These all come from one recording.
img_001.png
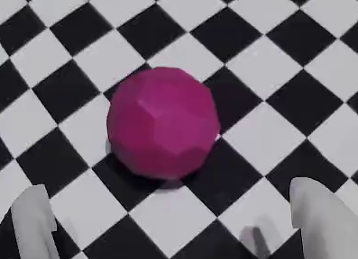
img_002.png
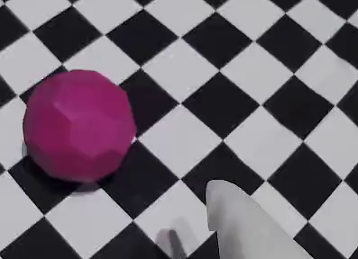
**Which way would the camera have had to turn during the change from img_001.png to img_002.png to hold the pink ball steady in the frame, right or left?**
Left.

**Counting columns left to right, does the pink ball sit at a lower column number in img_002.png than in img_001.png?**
Yes.

